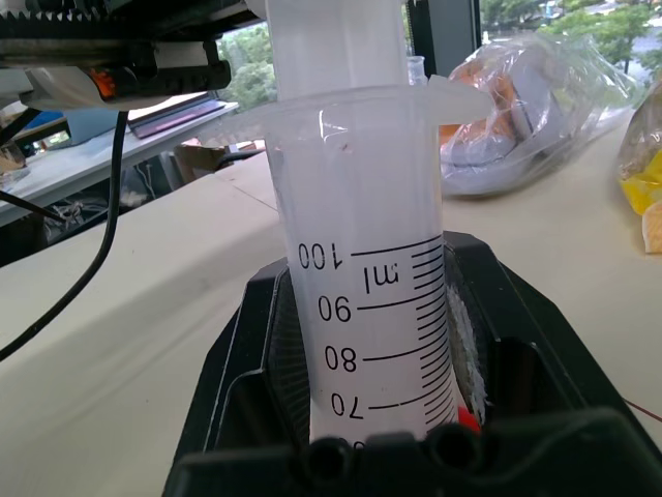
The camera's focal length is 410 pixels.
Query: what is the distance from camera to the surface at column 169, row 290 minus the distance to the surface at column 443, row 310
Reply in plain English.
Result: Close to 0.24 meters.
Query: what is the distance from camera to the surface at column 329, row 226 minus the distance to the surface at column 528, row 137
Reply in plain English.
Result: Close to -0.25 meters.
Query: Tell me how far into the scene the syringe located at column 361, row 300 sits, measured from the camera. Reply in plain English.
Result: Somewhere near 0.07 meters.
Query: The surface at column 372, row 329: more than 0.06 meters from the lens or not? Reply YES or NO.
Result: YES.
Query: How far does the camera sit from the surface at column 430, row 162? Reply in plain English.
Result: About 0.08 meters from the camera.
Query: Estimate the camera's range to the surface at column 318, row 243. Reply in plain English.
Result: Around 0.07 meters.
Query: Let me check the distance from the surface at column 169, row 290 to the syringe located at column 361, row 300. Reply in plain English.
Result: About 0.28 meters apart.
